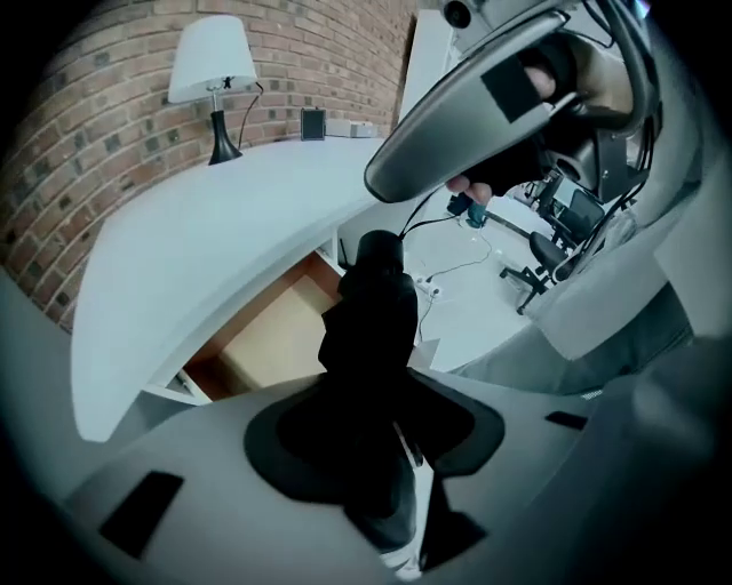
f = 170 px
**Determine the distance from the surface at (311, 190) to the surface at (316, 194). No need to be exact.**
approx. 2cm

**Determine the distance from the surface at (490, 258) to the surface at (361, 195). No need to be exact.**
approx. 196cm

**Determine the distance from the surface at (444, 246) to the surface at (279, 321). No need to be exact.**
approx. 160cm

